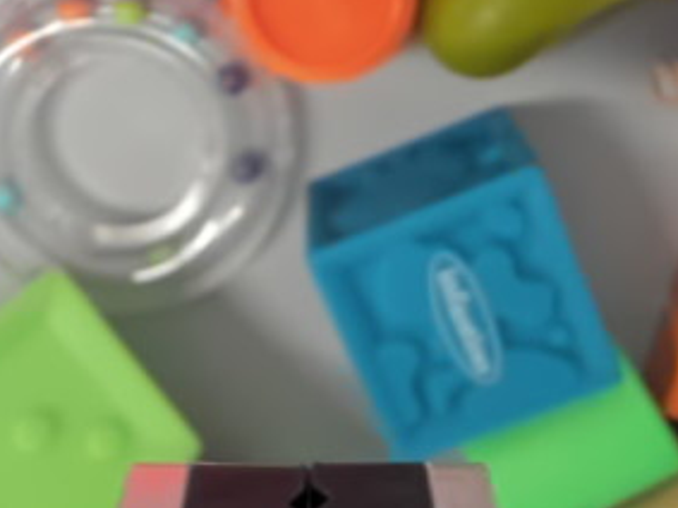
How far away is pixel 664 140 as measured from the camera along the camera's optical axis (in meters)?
0.301

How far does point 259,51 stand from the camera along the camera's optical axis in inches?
10.47

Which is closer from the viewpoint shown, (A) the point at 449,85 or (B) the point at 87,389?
(B) the point at 87,389

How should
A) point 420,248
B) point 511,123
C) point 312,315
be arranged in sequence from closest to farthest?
point 420,248 → point 511,123 → point 312,315

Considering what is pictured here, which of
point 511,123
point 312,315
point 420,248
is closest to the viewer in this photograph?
point 420,248

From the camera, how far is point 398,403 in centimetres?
26.9

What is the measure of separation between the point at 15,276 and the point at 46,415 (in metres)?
0.048

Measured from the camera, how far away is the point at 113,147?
0.297 metres

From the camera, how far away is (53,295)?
272mm

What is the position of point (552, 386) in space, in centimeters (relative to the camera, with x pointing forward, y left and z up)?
(26.6, -4.7, -2.9)

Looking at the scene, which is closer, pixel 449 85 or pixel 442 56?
pixel 442 56

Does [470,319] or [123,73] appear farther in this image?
[123,73]

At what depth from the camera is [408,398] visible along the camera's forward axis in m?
0.268

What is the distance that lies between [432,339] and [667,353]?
79mm

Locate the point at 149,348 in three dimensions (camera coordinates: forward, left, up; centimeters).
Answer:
(31.9, 4.9, -2.5)

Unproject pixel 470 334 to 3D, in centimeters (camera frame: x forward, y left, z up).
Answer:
(26.2, -2.8, -1.7)

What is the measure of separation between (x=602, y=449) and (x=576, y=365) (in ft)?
0.101

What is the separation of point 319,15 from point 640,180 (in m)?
0.096

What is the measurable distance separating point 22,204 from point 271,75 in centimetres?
6.8

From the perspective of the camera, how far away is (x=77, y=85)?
0.953 feet

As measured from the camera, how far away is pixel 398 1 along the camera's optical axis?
0.264 m

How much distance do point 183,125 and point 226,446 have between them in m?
0.090

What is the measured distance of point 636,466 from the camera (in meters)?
0.289
